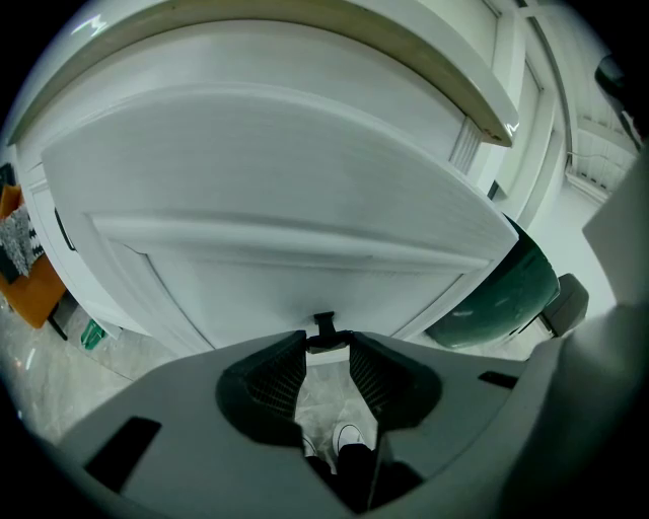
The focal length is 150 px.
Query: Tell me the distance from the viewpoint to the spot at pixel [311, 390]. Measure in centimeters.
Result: 40.8
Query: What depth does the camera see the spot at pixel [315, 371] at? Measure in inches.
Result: 17.5
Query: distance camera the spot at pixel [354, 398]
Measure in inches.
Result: 16.2
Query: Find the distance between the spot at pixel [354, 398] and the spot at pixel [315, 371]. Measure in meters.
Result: 0.170
